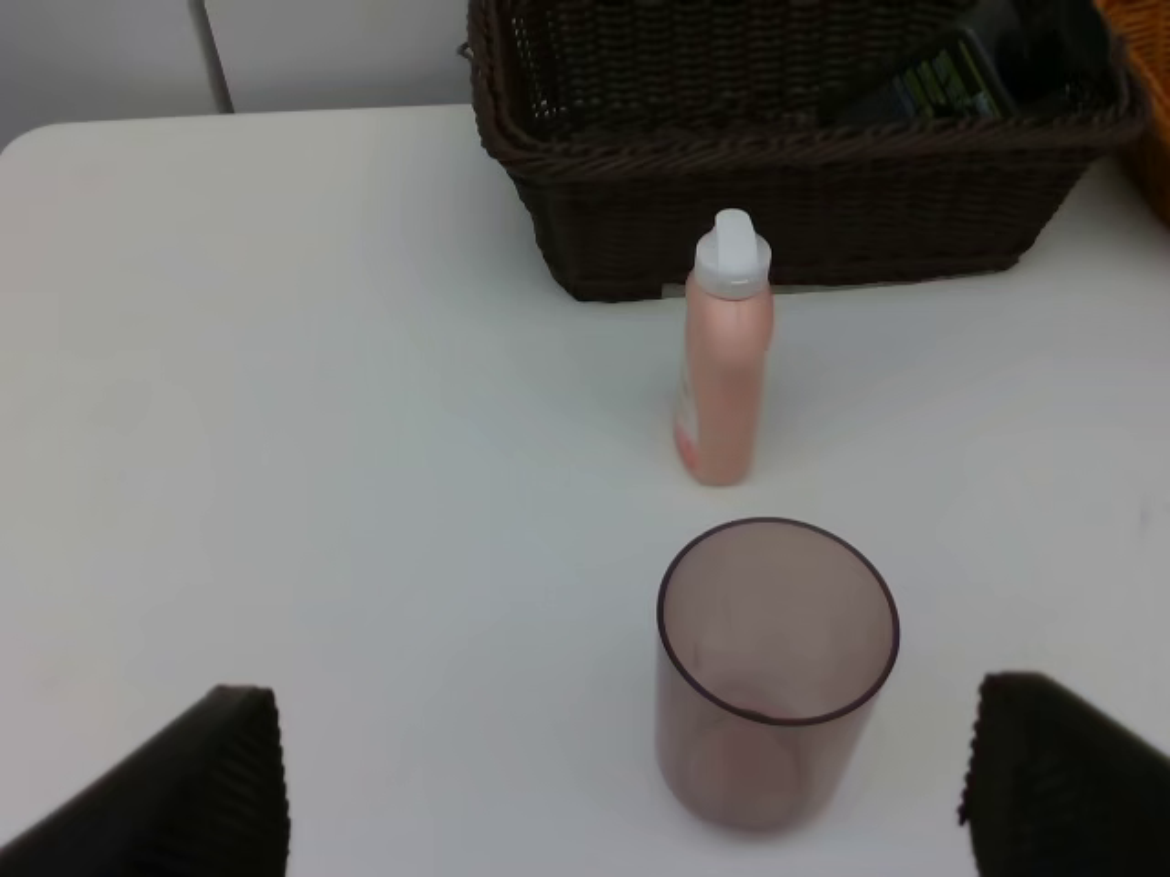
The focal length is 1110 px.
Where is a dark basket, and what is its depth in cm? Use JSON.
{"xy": [635, 117], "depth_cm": 62.4}
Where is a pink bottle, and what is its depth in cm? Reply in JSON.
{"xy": [728, 293], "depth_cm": 40.7}
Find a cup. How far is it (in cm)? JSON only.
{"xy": [777, 620], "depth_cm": 37.0}
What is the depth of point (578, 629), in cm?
42.6
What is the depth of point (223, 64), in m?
0.654
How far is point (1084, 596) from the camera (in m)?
0.437
